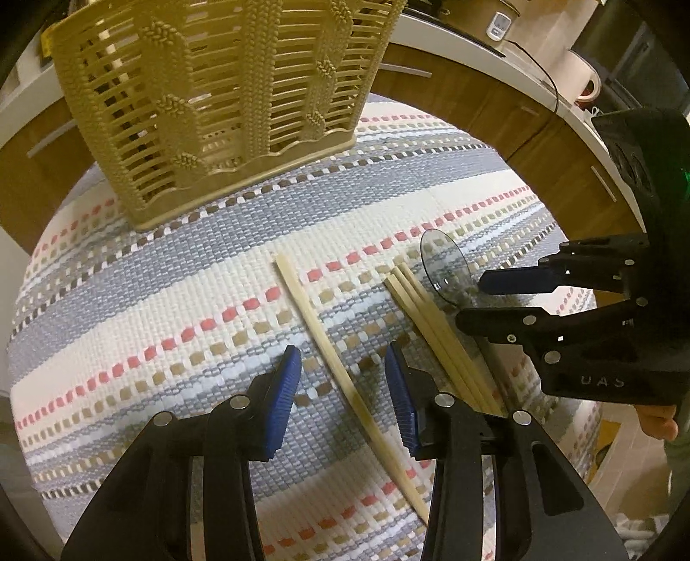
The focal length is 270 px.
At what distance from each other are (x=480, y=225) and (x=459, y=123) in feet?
1.497

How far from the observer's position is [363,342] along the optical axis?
0.138 m

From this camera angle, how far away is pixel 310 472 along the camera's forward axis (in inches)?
4.18

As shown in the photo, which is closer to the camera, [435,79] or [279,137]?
[279,137]

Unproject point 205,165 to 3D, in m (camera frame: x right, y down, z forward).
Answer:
(-0.079, -0.068, 0.124)

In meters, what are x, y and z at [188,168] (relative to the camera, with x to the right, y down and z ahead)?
(-0.086, -0.065, 0.117)

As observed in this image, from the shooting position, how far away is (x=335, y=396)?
12.4 centimetres

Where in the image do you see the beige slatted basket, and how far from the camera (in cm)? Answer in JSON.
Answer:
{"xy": [216, 99], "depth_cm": 9.1}

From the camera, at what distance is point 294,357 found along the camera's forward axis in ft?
0.367

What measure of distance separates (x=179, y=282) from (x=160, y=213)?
0.049 meters

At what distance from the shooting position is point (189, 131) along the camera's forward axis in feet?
0.321

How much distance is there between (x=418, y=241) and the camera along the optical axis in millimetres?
172

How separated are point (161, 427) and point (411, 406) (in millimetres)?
79

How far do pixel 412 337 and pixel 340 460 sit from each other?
3.06 inches

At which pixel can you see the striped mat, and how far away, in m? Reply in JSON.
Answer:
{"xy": [130, 302], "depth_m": 0.115}

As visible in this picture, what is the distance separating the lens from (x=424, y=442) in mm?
63

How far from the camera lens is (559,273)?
12.3 cm

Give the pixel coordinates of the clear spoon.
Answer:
(444, 270)

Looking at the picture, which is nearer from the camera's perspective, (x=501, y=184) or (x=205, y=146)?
(x=205, y=146)

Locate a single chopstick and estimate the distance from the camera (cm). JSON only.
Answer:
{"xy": [341, 376], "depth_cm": 12.6}

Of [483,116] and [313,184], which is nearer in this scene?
[313,184]
